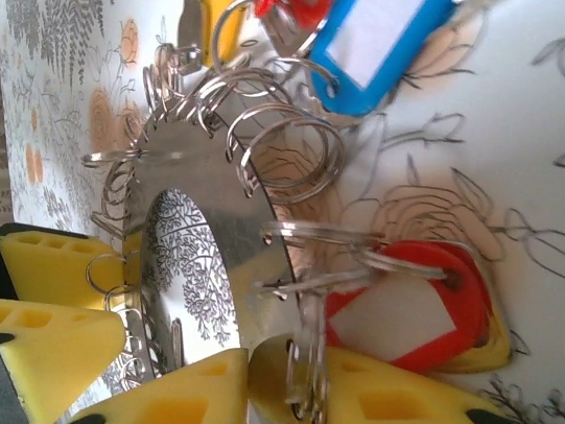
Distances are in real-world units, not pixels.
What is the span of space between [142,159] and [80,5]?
118 mm

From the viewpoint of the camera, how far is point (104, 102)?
202 mm

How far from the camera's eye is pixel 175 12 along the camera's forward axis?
138mm

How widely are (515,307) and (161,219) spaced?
0.132 m

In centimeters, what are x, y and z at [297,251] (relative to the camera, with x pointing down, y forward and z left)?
(1.0, 10.4, -0.4)

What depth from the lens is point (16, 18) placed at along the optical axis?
354 millimetres

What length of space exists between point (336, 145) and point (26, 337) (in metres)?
0.111

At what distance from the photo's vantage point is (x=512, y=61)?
2.44 inches

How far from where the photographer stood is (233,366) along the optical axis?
0.261 ft

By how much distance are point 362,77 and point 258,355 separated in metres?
0.068

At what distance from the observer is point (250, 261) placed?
10.4 centimetres

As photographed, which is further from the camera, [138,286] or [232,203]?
[138,286]

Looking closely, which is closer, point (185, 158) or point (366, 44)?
point (366, 44)

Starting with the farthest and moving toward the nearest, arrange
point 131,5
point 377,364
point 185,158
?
point 131,5 > point 185,158 > point 377,364

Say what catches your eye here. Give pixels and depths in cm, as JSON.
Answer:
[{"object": "red tag", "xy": [401, 321], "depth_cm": 8.3}, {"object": "blue tag", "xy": [391, 23], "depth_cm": 7.3}]

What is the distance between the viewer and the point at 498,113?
64 millimetres

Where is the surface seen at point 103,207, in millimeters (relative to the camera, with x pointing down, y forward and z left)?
(-2, 212, 93)

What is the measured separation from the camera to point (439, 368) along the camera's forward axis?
0.077 m
